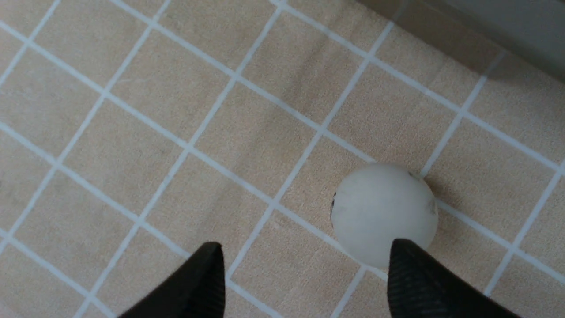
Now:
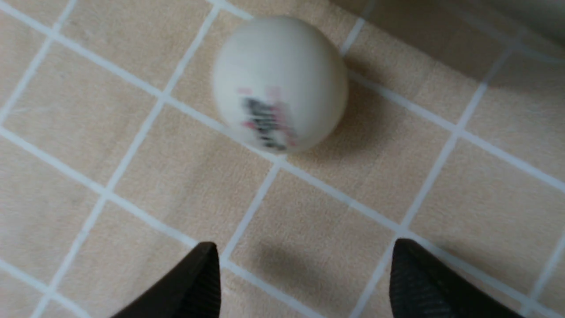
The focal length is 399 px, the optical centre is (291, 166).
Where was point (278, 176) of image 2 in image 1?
[320, 140]
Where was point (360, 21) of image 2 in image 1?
[390, 24]
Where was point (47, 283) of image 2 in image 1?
[138, 214]
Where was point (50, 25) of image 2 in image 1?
[151, 17]
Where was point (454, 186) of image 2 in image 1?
[457, 155]
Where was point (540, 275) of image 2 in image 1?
[521, 227]
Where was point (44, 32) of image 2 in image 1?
[146, 22]
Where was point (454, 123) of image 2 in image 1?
[460, 105]
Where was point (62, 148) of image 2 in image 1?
[156, 111]
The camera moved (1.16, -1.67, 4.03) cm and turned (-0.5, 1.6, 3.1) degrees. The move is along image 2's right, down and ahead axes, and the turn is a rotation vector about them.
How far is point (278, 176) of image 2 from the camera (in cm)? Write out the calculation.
Same point in image 1: (320, 140)
Lens distortion: small
With the camera's turn undone = (320, 140) rotated by (0.5, -1.6, -3.1) degrees = (307, 135)
Shift in y = 135 - 176 = -41 px
Pixels from centre = 135 - 166 = -31 px
Depth = (focal length * move down - pixels from centre * move ahead) / shift = (399 * (-1.67) - (-31) * 4.03) / (-41) = (-666.33 - (-124.93)) / (-41) = -541.4 / (-41) = 13.2 cm
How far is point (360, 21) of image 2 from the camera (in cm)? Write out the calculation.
Same point in image 1: (390, 24)
Lens distortion: small
With the camera's turn undone = (390, 24) rotated by (0.5, -1.6, -3.1) degrees = (371, 16)
Shift in x = 371 - 360 = 11 px
Pixels from centre = 371 - 291 = 80 px
Depth = (focal length * move right - pixels from centre * move ahead) / shift = (399 * 1.16 - 80 * 4.03) / 11 = (462.84 - 322.4) / 11 = 140.44 / 11 = 12.8 cm
